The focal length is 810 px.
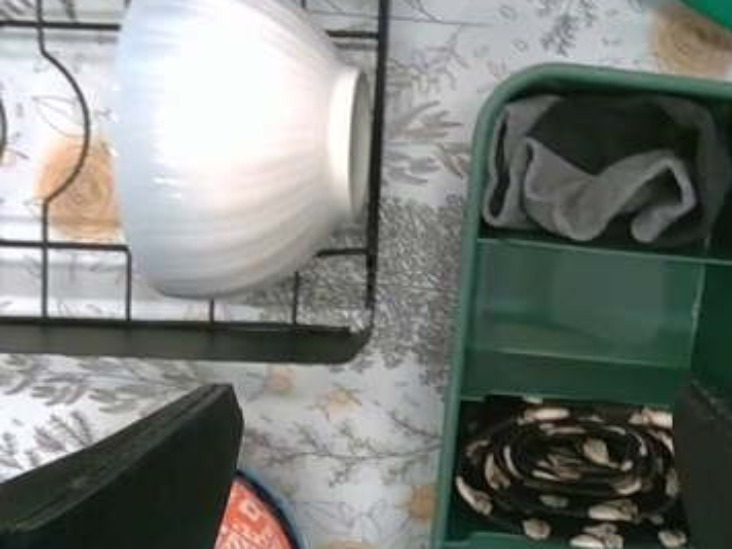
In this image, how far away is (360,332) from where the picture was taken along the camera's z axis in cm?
34.6

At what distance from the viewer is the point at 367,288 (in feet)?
1.180

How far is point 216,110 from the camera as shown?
0.250 meters

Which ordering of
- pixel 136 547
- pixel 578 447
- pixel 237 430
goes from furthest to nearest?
pixel 578 447 → pixel 237 430 → pixel 136 547

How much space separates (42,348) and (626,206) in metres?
0.231

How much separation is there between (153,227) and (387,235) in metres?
0.137

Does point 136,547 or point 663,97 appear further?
point 663,97

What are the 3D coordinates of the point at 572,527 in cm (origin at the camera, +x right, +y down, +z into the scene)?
(8.3, 10.2, 31.7)

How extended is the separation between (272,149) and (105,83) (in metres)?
0.146

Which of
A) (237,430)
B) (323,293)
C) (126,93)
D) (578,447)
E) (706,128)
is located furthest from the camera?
(323,293)

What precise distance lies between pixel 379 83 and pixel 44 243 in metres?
0.166

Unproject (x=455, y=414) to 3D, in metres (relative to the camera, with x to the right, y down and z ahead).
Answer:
(0.033, 0.051, 0.294)

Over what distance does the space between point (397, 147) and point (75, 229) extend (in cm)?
15.0

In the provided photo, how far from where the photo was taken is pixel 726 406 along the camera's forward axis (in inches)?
4.66

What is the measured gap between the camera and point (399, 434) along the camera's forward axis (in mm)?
385

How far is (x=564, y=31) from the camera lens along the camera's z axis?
35.1 centimetres

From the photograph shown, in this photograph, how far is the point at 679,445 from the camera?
5.42 inches

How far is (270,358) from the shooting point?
312mm

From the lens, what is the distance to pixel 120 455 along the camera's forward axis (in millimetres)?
108

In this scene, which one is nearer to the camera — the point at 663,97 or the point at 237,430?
the point at 237,430

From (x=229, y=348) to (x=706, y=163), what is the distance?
7.62 inches

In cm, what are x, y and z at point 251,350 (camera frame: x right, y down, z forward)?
(-4.4, 3.0, 32.4)

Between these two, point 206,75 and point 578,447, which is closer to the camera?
point 206,75
